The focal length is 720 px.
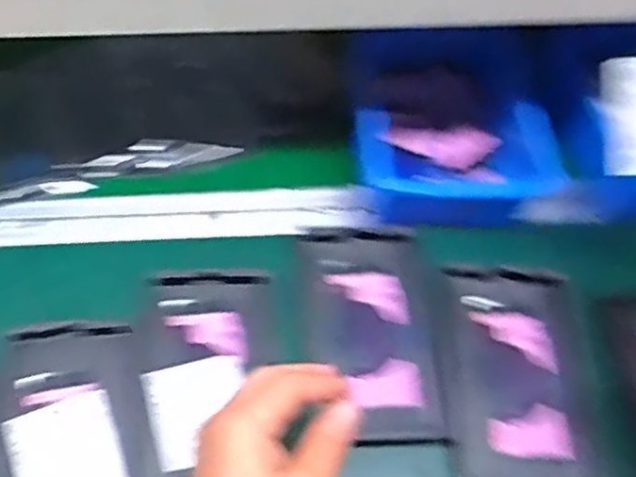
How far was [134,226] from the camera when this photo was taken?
1.822 feet

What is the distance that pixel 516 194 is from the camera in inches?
21.34

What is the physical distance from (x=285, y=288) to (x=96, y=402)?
6.07 inches

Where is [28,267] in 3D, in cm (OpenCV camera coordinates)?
(-21.8, 2.2, 52.1)

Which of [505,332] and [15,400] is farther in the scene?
[505,332]

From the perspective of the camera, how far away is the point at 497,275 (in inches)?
21.91

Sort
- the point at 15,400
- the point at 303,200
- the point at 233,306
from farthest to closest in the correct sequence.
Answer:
1. the point at 303,200
2. the point at 233,306
3. the point at 15,400

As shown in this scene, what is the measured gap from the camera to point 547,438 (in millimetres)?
504

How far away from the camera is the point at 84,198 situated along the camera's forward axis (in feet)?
1.836

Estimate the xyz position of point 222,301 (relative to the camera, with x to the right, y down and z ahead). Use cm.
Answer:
(-7.0, 4.5, 51.9)

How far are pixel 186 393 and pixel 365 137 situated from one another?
9.37 inches

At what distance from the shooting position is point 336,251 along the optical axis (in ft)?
1.788

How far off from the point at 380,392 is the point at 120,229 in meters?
0.232

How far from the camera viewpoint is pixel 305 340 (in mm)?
520

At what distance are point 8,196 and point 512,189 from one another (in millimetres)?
389

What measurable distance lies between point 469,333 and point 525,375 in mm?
46

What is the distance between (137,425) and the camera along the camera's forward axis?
46.7 cm

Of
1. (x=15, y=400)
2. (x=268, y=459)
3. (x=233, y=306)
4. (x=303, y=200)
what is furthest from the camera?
(x=303, y=200)

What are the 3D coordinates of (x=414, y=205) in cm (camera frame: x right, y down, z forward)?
(7.5, -2.7, 58.8)

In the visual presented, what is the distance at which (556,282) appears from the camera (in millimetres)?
555

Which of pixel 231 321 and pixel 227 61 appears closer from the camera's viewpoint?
pixel 231 321

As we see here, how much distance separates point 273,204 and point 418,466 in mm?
229
